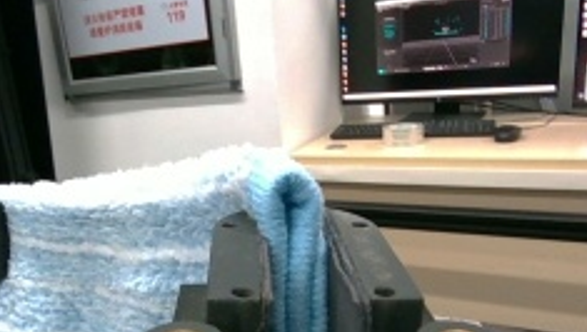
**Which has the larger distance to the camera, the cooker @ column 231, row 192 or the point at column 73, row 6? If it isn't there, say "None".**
None

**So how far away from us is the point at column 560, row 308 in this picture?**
1.27 m

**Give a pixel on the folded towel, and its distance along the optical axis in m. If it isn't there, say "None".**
column 101, row 283, 0.15 m

